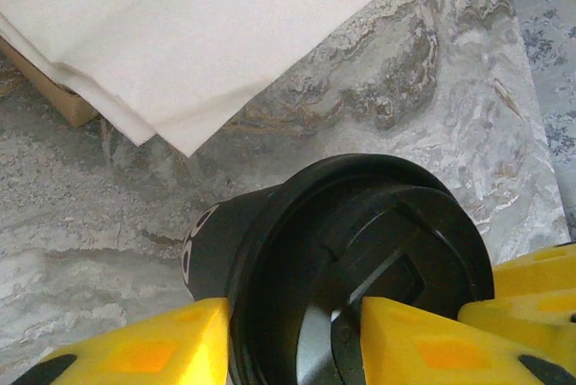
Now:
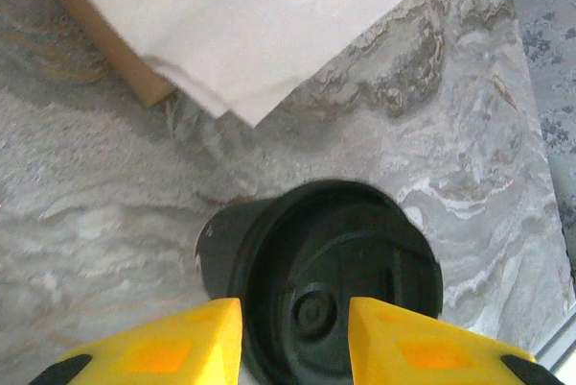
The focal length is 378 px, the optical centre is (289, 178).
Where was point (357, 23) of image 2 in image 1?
[330, 16]
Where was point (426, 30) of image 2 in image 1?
[418, 29]
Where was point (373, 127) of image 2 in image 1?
[360, 141]
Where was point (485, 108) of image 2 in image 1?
[486, 116]
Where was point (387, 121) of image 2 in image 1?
[376, 134]
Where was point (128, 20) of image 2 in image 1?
[36, 18]
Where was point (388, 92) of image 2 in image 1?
[377, 101]
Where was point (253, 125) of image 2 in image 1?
[190, 150]
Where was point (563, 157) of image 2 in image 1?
[568, 166]
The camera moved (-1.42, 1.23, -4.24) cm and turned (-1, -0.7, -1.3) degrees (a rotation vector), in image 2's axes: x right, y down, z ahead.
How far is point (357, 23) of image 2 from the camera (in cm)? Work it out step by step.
In image 1: (330, 16)
Lens distortion: small
With the camera's turn undone = (330, 16) rotated by (1, 0.7, 1.3) degrees = (339, 9)
Shift in x = 339 - 357 = -18 px
Pixels from centre = 339 - 289 = 50 px
Depth = (focal length * move right - pixels from centre * move ahead) / shift = (378 * (-1.42) - 50 * (-4.24)) / (-18) = (-536.76 - (-212)) / (-18) = -324.76 / (-18) = 18.0 cm
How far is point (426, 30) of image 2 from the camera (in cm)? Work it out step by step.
In image 1: (418, 29)
Lens distortion: small
With the camera's turn undone = (418, 29) rotated by (1, 0.7, 1.3) degrees = (428, 24)
Shift in y = 24 - 30 = -6 px, too small to triangulate
Estimated depth ~ 33.4 cm
